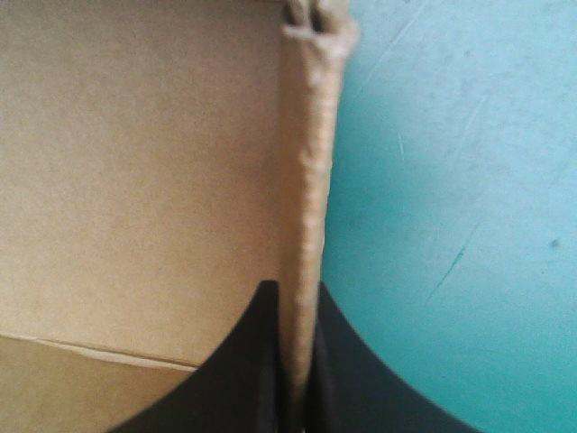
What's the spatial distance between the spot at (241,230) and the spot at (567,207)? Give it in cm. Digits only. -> 13.5
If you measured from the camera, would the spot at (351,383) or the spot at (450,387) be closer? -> spot at (351,383)
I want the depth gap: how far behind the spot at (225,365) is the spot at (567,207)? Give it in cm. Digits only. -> 10.6
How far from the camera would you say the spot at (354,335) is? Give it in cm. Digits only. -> 9.1
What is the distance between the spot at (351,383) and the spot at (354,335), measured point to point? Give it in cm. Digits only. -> 1.8
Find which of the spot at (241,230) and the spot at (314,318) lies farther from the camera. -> spot at (241,230)
